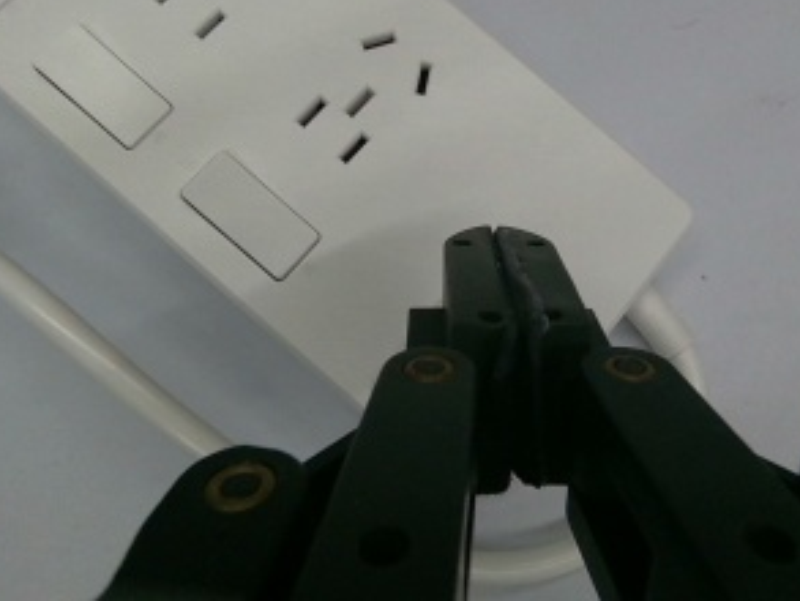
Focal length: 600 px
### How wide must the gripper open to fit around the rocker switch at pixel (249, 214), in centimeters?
1.4 centimeters or so.

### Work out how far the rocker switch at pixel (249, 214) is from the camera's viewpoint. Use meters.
Roughly 0.129 meters.

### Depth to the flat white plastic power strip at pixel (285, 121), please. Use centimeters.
It's roughly 13.3 centimeters from the lens.

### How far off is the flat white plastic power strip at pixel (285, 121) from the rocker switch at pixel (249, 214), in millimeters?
Estimated: 23 millimeters.

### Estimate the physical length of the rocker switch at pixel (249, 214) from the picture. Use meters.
It measures roughly 0.029 meters.

